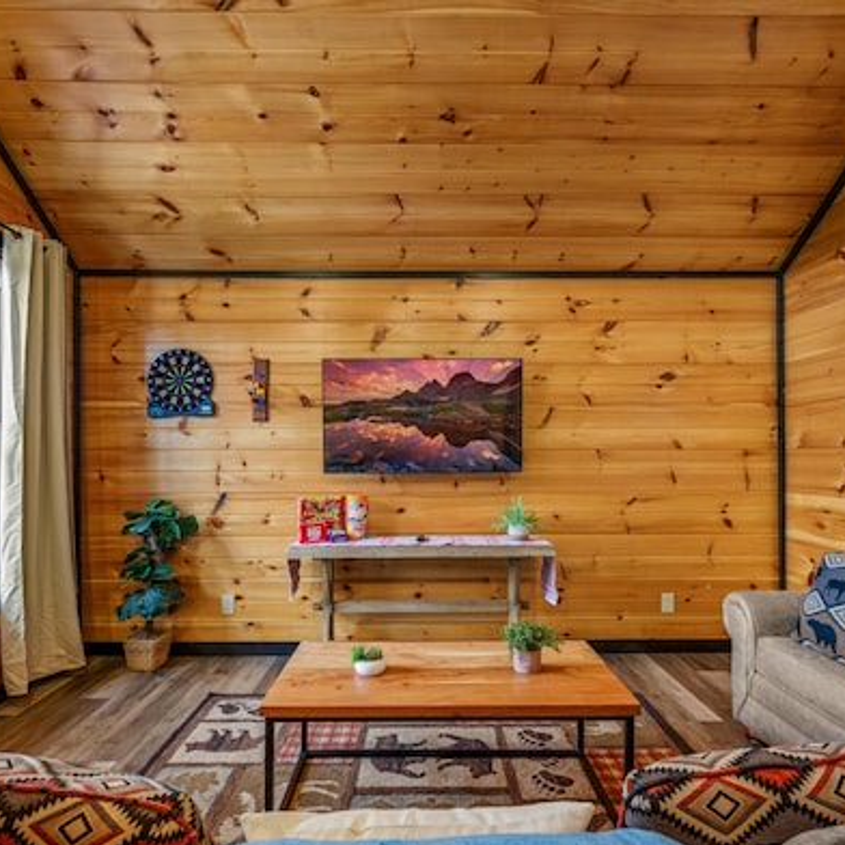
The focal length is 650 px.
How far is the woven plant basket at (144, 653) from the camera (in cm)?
380.7
